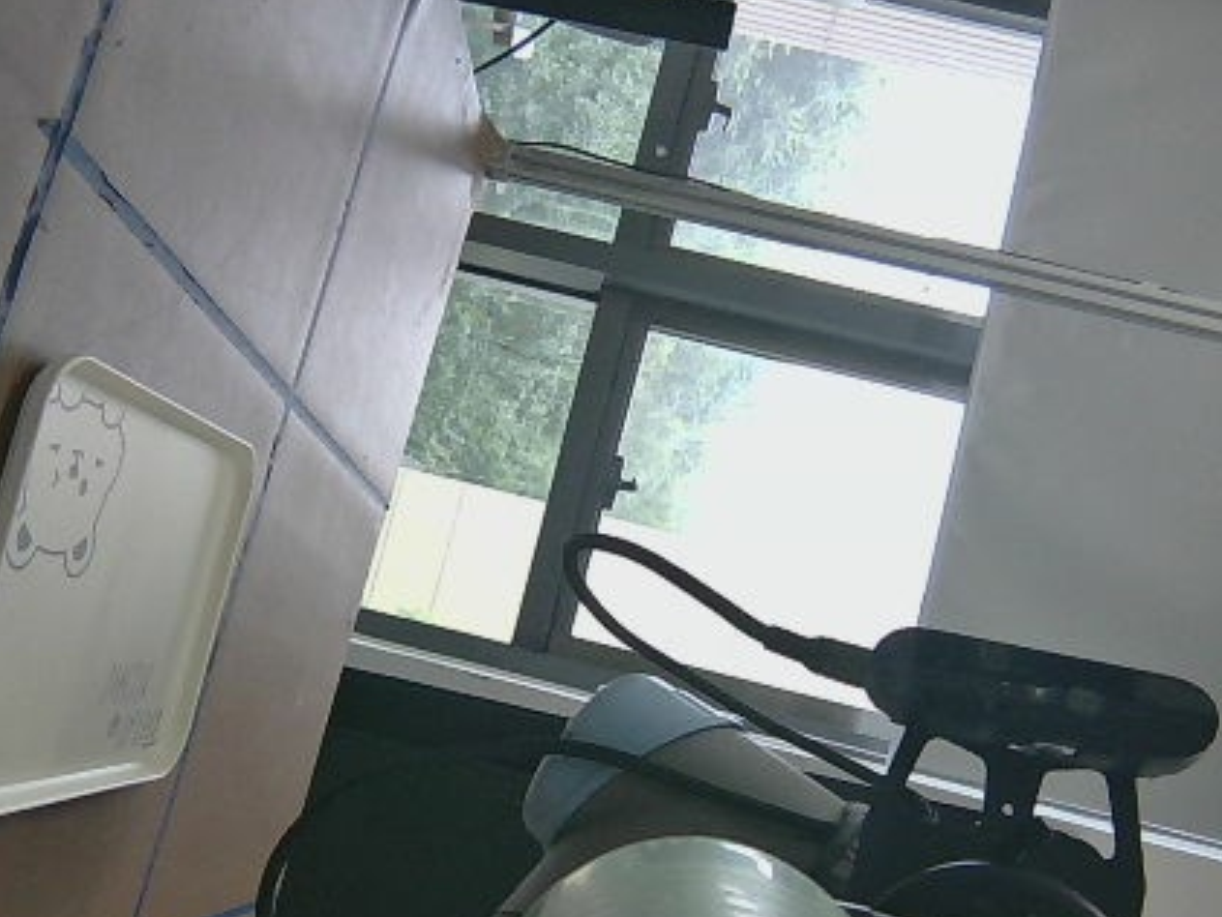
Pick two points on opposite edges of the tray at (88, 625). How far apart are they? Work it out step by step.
Real span ≈ 22.3 cm
Edge pixels: (40, 806), (152, 392)
Span in the image = sqrt((152 - 40)^2 + (806 - 392)^2) = 429 px
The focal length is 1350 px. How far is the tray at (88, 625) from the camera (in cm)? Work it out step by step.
Depth = focal length * real span / span in the image = 1350 * 22.3 / 429 = 70.2 cm
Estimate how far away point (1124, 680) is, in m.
0.352
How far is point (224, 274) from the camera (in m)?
0.794
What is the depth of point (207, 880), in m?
1.056
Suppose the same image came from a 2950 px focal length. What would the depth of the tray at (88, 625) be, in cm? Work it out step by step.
Depth = focal length * real span / span in the image = 2950 * 22.3 / 429 = 153.3 cm
